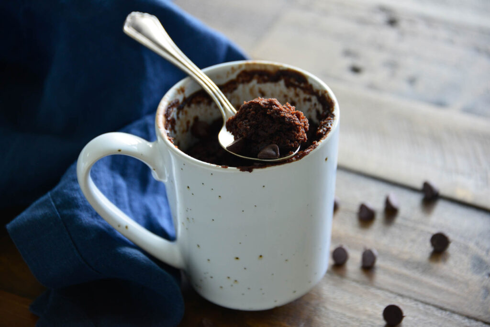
Q: Distance of the white mug at [231, 204] from the lens? In cm, please. A rough figure will do.
A: 32
Q: What depth would a depth sensor at the camera report for the scoop of chocolate cake at [268, 127]? In cm, please. A rough figure will do.
A: 33
Q: How far does the camera sit from pixel [53, 113]? In cm, please. A rough figure will do.
A: 42
Q: Distance of pixel [464, 127] from the lens? In cm, please. A rough figure will do.
A: 47
